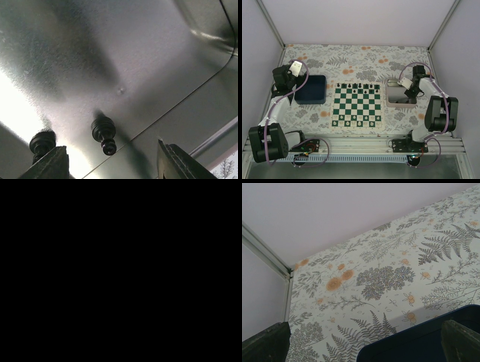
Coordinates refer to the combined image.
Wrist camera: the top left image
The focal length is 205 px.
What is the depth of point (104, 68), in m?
0.12
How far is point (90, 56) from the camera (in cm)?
12.0
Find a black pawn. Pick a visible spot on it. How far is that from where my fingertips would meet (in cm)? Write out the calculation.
Where the fingertips would meet: at (117, 156), depth ≈ 9.5 cm
Black pawn: at (103, 134), depth ≈ 13.0 cm
Ahead = object depth − fingertip depth = 13.0 − 9.5 = 3.5 cm
Right of the fingertips ≈ -0.8 cm
Down from the fingertips ≈ -0.2 cm
Total distance = √(ahead² + right² + down²) = √(3.5² + (-0.8)² + (-0.2)²) = 3.6 cm
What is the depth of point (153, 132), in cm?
14.3
